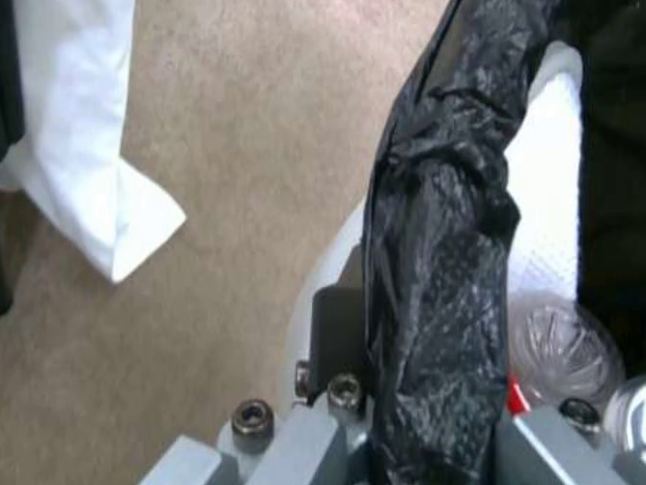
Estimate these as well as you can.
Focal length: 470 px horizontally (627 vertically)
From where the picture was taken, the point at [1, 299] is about 44.2 centimeters away.
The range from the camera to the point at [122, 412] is 46.7 centimeters.
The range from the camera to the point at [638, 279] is 21.3 centimeters.
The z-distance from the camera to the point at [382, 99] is 81.4 centimeters.
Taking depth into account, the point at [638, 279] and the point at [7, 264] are 52.9 centimeters apart.
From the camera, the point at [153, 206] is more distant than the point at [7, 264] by 8.1 centimeters.
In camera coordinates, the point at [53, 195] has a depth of 42.4 centimeters.
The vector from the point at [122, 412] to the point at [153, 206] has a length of 18.1 centimeters.
